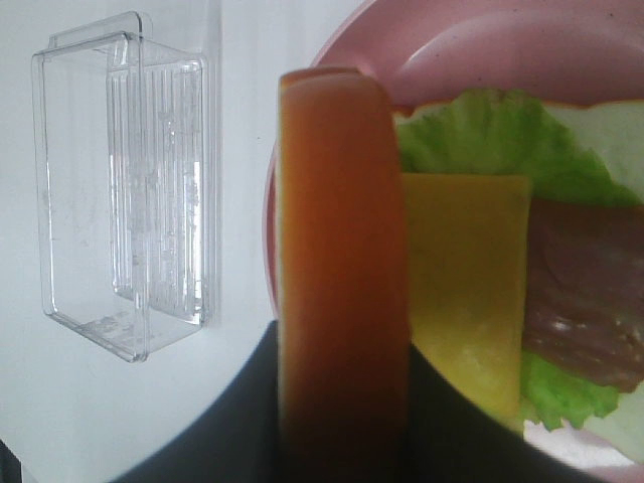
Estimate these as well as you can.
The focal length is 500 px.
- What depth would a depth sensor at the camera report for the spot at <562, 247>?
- 15.3cm.
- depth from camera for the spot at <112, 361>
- 41.1cm.
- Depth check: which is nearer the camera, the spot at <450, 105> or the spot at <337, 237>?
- The spot at <337, 237>.
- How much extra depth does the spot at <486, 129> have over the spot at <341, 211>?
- 9.8cm.
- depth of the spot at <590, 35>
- 16.7cm.
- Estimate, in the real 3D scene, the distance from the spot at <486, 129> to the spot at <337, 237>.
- 11.7cm.
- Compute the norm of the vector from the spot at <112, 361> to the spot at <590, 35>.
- 39.6cm.
